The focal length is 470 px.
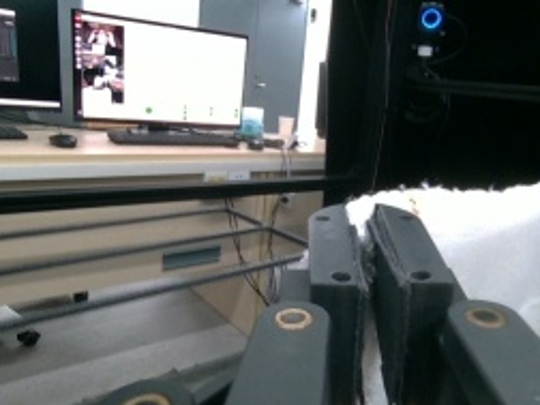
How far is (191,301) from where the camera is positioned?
2092 mm

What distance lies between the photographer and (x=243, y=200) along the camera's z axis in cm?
163.7

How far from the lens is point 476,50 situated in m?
1.329

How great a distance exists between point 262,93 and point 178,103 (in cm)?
366.6

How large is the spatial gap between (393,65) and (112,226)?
97.9cm

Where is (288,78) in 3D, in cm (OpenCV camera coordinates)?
(22.2, -143.8, 545.2)

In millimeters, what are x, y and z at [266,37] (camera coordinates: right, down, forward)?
(-24, -1807, 5187)

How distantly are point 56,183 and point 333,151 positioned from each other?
798 mm

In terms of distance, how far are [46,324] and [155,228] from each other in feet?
2.275

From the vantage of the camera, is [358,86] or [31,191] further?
[358,86]

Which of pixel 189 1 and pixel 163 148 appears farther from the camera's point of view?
pixel 189 1

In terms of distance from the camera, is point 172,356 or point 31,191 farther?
point 172,356

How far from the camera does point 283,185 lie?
134.8cm

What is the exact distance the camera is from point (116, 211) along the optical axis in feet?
4.697

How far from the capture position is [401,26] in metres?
1.390

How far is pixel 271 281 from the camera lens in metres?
1.768

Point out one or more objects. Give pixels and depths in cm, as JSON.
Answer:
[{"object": "towel", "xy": [487, 243], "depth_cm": 14.8}]

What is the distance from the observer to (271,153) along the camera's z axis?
1.690 m
